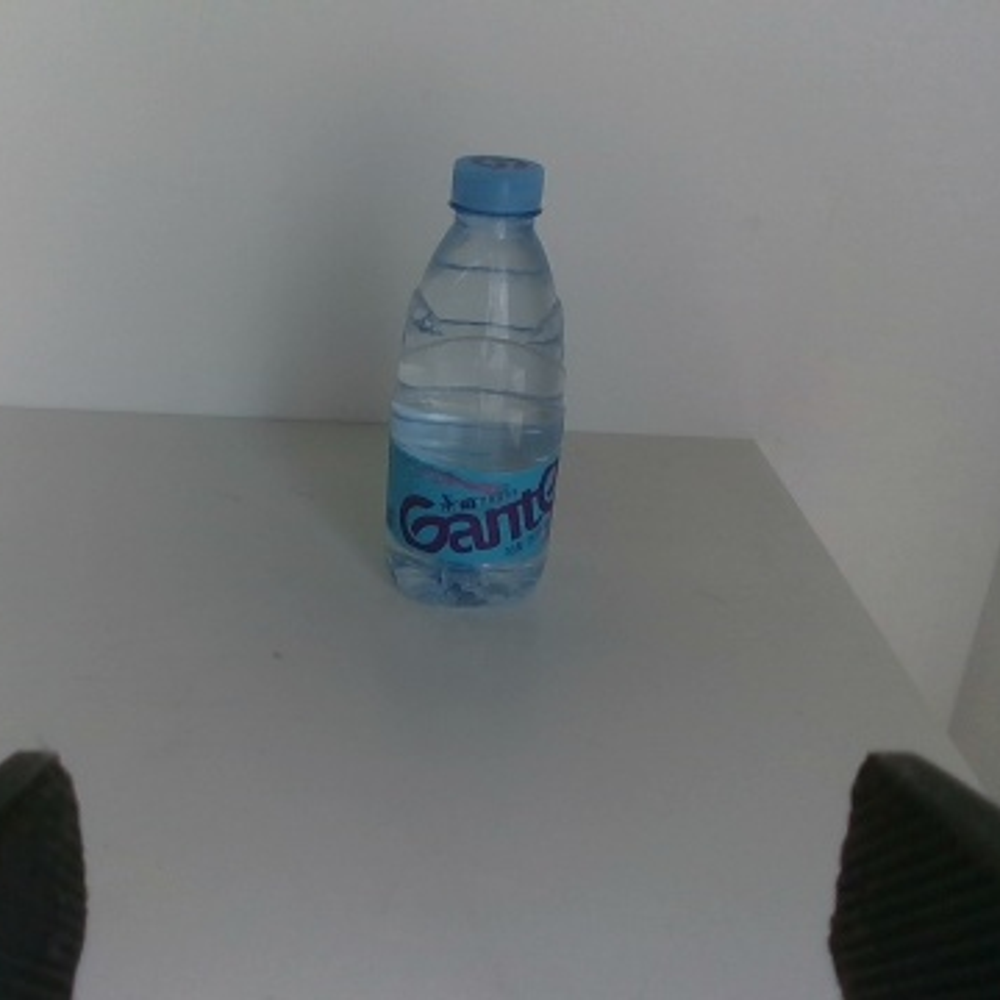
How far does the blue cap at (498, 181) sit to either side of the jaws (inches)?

Something like 1.1 in right.

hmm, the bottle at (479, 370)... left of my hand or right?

Right, as far as I can tell.

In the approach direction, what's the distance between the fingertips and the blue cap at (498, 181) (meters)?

Still 0.369 m.

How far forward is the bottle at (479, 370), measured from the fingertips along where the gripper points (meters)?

That'd be 0.356 m.

